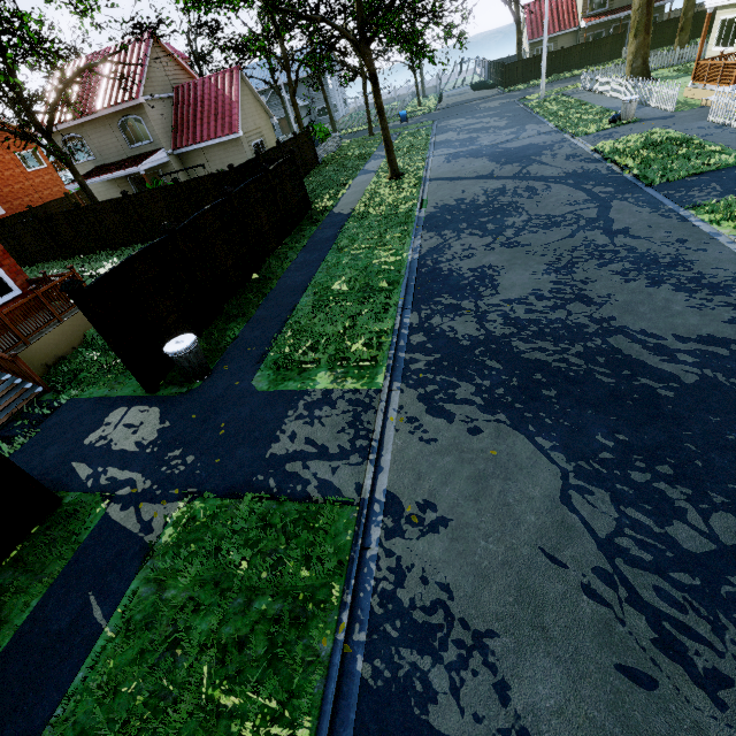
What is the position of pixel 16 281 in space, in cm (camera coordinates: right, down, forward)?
(-1057, -261, 1107)

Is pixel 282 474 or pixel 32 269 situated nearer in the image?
pixel 282 474

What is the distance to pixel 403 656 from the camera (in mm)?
3557

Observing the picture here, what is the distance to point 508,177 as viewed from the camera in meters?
14.8

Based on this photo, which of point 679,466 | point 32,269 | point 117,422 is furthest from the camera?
point 32,269

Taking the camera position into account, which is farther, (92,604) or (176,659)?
(92,604)

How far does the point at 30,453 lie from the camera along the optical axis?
7113 millimetres

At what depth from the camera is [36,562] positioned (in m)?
5.20

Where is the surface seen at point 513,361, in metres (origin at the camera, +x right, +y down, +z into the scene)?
(2.53, -0.11, 6.40)

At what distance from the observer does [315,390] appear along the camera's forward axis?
6.91 metres

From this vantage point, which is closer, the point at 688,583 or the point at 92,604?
the point at 688,583

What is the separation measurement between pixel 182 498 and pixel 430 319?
574 cm

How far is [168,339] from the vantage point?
8430mm

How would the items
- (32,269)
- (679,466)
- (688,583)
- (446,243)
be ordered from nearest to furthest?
(688,583) < (679,466) < (446,243) < (32,269)

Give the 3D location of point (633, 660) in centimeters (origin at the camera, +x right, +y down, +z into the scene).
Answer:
(227, 251, 316)

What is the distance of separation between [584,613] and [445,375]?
3.81 metres

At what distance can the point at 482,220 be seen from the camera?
11.9 meters

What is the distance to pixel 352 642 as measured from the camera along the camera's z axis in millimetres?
3750

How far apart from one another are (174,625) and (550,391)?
19.1 feet

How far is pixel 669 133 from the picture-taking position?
13898 mm

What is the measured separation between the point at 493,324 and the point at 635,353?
238cm

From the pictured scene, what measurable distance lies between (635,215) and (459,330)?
21.3 ft

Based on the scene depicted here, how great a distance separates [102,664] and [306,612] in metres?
2.27
